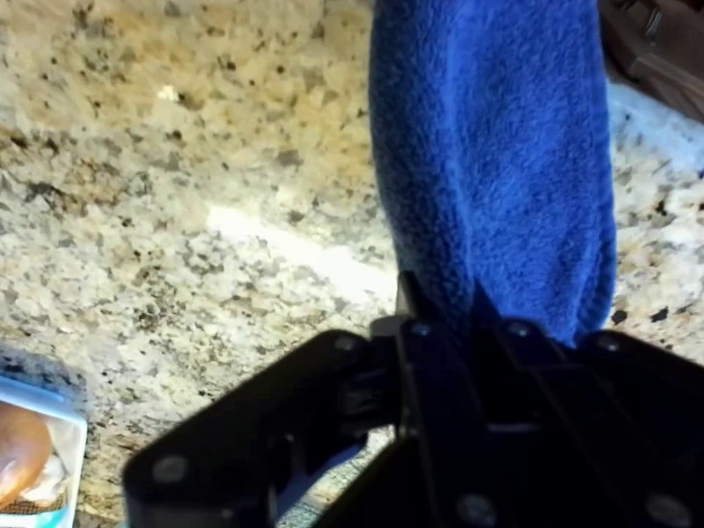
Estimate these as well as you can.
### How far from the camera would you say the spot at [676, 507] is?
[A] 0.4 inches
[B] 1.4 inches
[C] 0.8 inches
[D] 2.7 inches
[D]

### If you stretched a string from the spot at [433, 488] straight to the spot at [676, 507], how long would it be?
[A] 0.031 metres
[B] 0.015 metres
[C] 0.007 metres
[A]

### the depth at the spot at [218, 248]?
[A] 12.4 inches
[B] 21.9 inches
[A]

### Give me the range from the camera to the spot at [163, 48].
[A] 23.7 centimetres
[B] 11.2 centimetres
[A]

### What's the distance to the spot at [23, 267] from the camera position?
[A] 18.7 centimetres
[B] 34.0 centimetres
[B]

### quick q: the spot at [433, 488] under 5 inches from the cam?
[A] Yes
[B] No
[A]

